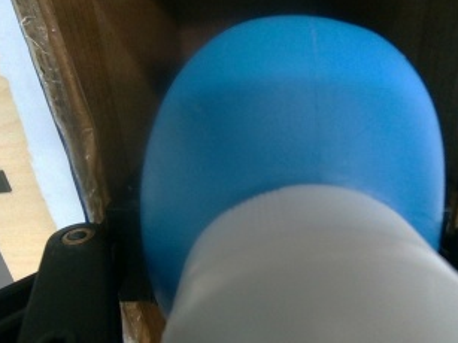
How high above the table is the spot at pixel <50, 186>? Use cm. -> 1.5
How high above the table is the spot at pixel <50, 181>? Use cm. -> 1.6
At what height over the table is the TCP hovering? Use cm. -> 13.6
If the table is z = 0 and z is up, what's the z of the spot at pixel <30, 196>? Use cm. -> 0.0
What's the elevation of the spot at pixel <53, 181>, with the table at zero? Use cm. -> 1.6
